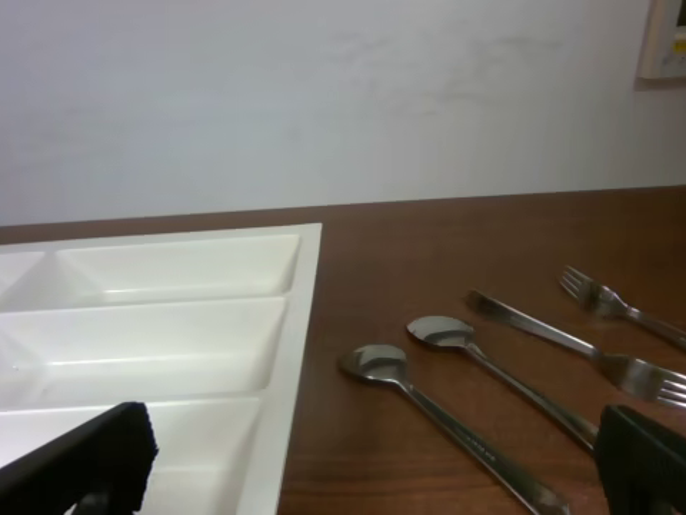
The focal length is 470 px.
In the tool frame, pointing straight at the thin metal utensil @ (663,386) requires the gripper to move down.
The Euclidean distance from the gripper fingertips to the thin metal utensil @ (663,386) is 30 cm.
